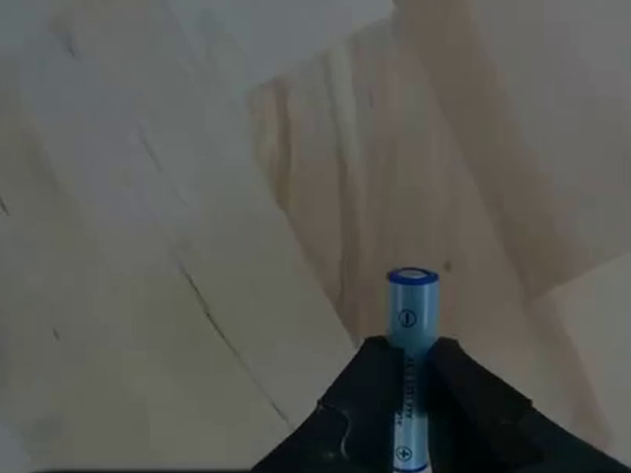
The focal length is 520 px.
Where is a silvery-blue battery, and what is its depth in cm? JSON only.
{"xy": [412, 335], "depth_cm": 9.8}
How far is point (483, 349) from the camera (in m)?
0.136
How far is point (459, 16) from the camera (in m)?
0.121
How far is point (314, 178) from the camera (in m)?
0.127
